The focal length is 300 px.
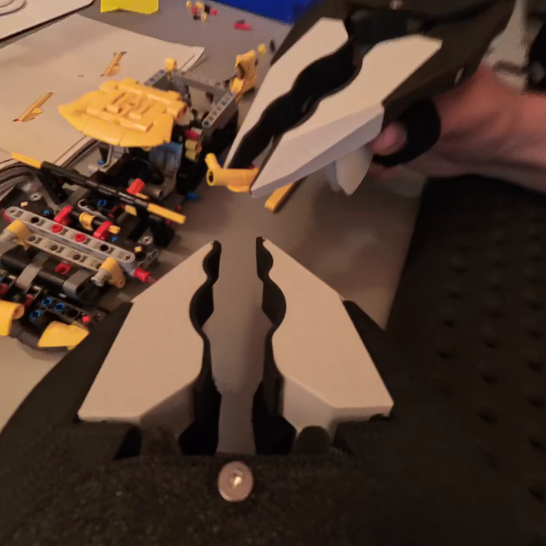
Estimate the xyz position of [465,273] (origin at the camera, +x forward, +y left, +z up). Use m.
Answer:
(0.210, -0.123, 0.000)

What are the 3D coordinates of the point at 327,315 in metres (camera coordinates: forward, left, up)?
(0.092, -0.016, -0.012)

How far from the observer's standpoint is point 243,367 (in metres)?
0.172

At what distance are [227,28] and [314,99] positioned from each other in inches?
13.93

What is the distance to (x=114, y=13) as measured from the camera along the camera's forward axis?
389 mm

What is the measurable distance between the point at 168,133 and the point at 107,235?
0.237 feet

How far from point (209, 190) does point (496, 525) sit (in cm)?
23.5

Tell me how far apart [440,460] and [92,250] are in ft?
0.583

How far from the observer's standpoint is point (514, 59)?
1.568 feet

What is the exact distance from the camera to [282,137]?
13.3 cm

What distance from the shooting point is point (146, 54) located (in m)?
0.338

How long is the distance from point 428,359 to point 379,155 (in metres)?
0.115

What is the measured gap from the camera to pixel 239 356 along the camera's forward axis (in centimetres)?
17.5

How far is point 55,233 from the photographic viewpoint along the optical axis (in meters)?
0.164

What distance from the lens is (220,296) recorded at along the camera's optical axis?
193 mm

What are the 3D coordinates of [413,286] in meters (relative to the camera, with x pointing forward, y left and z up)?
(0.205, -0.088, -0.008)

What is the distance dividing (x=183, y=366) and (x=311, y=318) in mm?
39

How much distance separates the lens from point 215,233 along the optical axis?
8.63 inches
